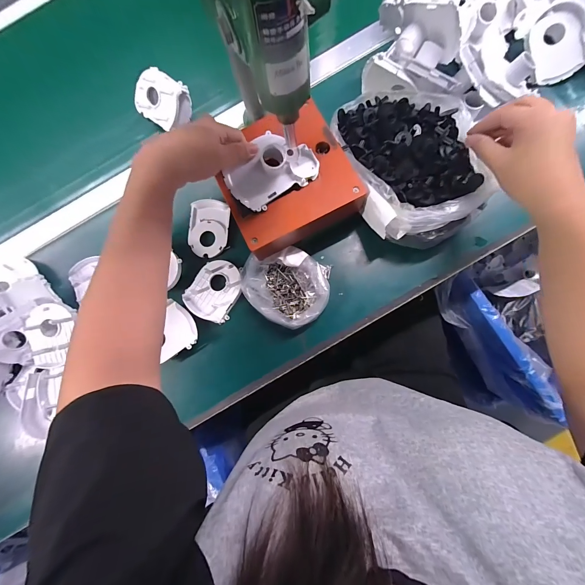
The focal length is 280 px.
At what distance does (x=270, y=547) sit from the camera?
0.175 m

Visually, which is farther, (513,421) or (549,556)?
(513,421)

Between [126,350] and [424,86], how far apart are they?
447 millimetres

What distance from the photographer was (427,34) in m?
0.335

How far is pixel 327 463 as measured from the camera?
23.1 centimetres

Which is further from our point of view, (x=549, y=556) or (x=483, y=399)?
(x=483, y=399)

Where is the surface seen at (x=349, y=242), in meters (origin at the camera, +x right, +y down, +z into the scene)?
(0.079, -0.069, 0.388)

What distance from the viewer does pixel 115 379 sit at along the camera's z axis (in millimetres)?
223

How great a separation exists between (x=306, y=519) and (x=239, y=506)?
0.048m

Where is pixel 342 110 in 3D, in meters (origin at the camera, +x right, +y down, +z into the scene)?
(0.065, -0.238, 0.365)

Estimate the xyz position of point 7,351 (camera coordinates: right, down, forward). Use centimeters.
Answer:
(-37.8, 7.8, 37.1)

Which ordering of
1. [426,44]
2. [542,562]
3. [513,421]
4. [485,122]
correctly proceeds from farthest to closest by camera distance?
[513,421] → [426,44] → [485,122] → [542,562]

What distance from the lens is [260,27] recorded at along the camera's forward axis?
17.1 centimetres

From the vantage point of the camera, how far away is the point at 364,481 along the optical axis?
0.223 metres

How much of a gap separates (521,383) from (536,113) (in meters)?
0.463

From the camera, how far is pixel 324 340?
14.73 inches

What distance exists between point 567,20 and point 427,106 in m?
0.224

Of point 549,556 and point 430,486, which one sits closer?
point 549,556

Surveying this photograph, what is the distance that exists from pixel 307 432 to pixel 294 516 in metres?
0.077

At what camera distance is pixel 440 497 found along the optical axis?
20.6 centimetres

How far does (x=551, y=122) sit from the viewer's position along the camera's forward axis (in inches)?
9.31

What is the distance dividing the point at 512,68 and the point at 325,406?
0.498 meters

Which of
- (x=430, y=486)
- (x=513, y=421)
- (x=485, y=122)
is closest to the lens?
(x=430, y=486)
